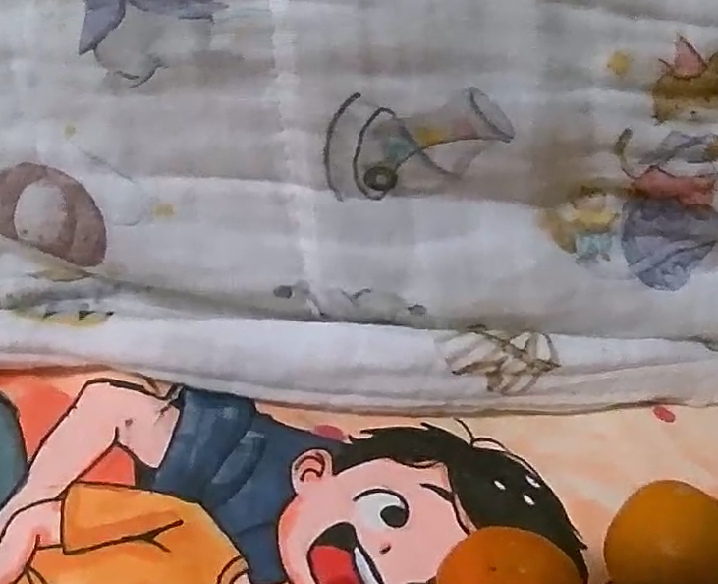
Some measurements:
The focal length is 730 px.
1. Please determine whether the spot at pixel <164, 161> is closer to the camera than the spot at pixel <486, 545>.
no
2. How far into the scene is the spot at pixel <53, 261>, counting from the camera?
The estimated depth of the spot at pixel <53, 261> from the camera is 19.8 cm.
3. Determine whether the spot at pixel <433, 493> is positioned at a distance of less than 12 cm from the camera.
no
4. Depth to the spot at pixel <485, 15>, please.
The spot at pixel <485, 15> has a depth from the camera of 16.7 cm.
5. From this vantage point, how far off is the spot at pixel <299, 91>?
The camera sees the spot at pixel <299, 91> at a depth of 17.5 cm.
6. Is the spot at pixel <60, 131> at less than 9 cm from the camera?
no
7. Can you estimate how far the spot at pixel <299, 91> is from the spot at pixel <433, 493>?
A string stretched from the spot at pixel <433, 493> to the spot at pixel <299, 91> would measure 11.1 cm.
